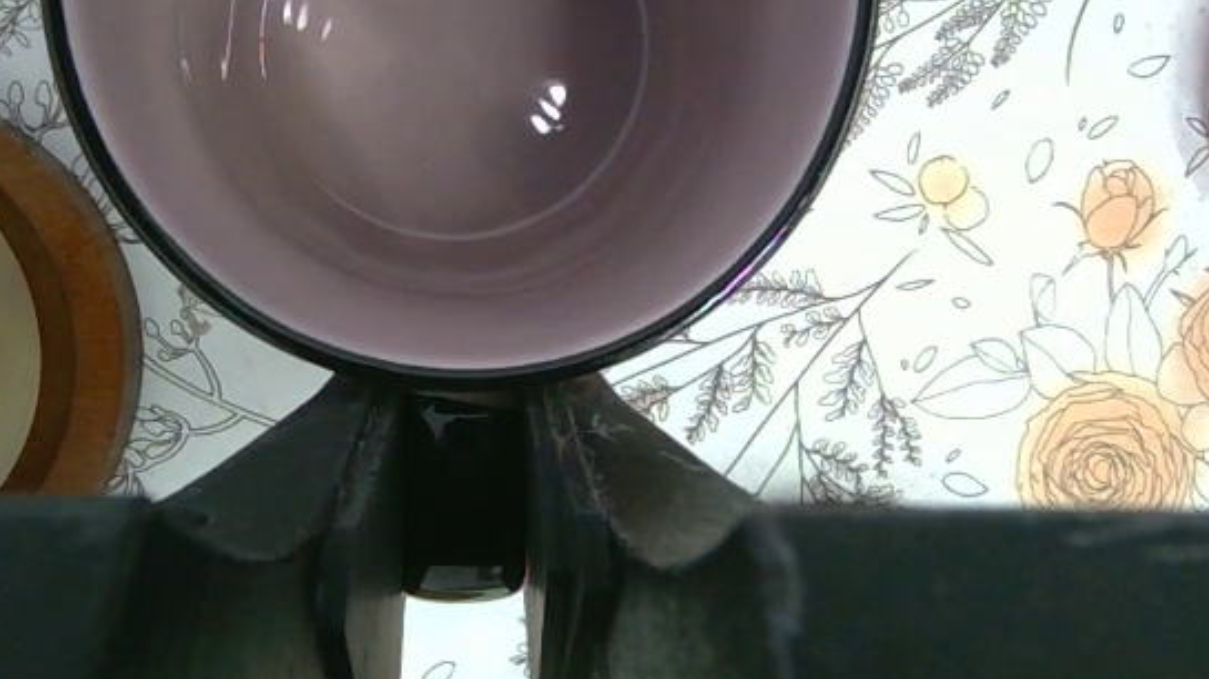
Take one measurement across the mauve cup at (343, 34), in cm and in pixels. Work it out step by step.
Real size ≈ 8.6 cm
Opposite edges: (49, 34), (870, 34)
Size in pixels = 870 - 49 = 821 px
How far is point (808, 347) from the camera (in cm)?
20.1
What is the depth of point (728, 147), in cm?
11.4
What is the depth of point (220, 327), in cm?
19.7
